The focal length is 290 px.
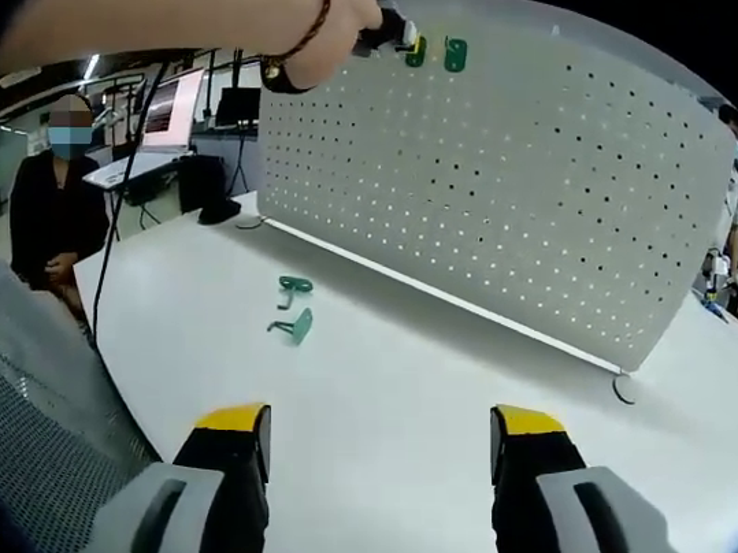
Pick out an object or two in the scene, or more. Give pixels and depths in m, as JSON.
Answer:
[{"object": "white table", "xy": [414, 375], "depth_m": 0.276}]

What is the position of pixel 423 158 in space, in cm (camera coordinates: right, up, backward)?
(6.7, 14.5, -32.9)

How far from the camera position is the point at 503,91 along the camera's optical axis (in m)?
0.24

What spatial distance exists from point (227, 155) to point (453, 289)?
2.56 meters

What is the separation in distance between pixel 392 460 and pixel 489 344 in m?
0.19

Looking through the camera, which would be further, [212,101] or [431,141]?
[212,101]

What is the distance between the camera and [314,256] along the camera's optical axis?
1.480 ft

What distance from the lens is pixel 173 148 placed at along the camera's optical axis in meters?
0.60

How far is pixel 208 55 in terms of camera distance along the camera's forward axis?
3.65m

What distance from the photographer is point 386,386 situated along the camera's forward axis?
0.26 meters

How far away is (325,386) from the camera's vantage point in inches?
9.95

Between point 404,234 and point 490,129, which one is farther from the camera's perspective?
point 404,234

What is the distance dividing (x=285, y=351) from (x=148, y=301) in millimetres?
214

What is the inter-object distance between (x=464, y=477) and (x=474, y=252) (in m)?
0.26

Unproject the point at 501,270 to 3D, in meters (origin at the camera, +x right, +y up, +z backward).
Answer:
(0.164, 0.007, -0.332)

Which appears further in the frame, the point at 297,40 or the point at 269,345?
the point at 269,345

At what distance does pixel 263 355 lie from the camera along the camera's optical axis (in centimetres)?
27.3

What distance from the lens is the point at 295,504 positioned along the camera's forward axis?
0.15 meters
